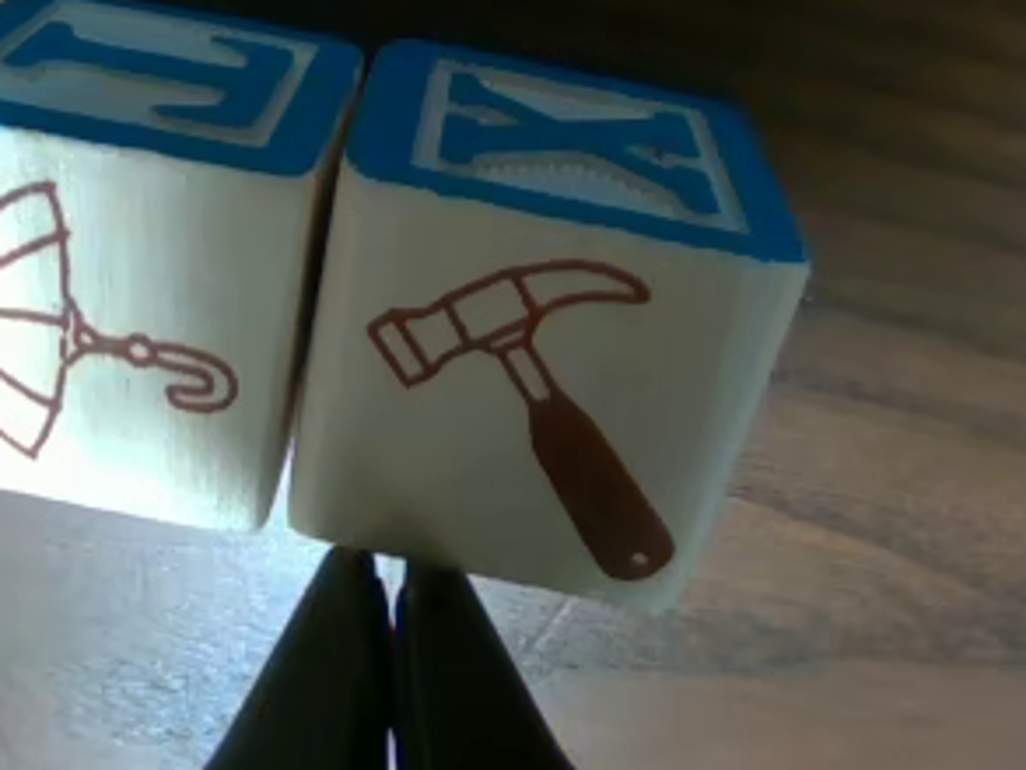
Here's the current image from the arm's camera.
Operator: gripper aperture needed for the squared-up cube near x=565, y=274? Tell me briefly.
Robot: The span of the squared-up cube near x=565, y=274 from edge to edge is 3.0 centimeters.
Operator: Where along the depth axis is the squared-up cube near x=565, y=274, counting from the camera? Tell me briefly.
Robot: From the viewpoint of this photo, the squared-up cube near x=565, y=274 is 7.2 centimeters away.
